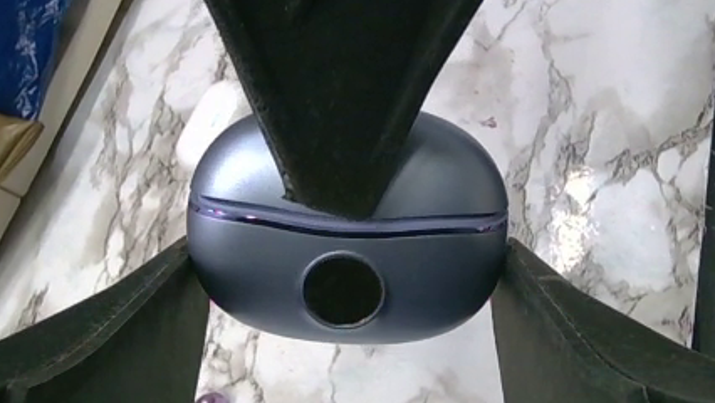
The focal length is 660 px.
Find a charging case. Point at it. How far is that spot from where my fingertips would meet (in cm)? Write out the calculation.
Where the fingertips would meet: at (352, 255), depth ≈ 14.9 cm
Charging case: at (400, 274), depth ≈ 12.1 cm
Ahead = object depth - fingertip depth = 12.1 - 14.9 = -2.8 cm
Right of the fingertips ≈ 1.0 cm
Down from the fingertips ≈ 0.0 cm
Total distance = √(ahead² + right² + down²) = √((-2.8)² + 1.0² + 0.0²) = 3.0 cm
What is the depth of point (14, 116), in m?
0.437
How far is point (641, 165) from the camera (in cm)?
31.1
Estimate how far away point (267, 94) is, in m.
0.101
